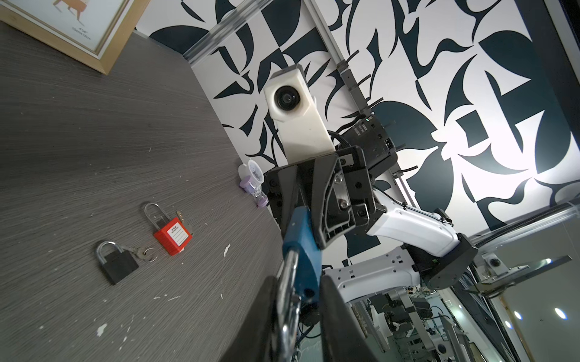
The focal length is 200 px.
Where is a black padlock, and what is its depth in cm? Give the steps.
Location: (119, 265)
Edge pixels: (103, 241), (126, 276)
Size in pixels = √((126 - 103)² + (276 - 241)²) = 42 px
True size ≈ 5.2 cm
Depth = focal length · true size / size in pixels = 200 · 5.2 / 42 = 24.8 cm
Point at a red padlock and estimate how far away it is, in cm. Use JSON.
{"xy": [174, 236], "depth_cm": 33.1}
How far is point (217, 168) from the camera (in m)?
0.563
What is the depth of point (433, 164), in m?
0.671
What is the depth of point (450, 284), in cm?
37.3
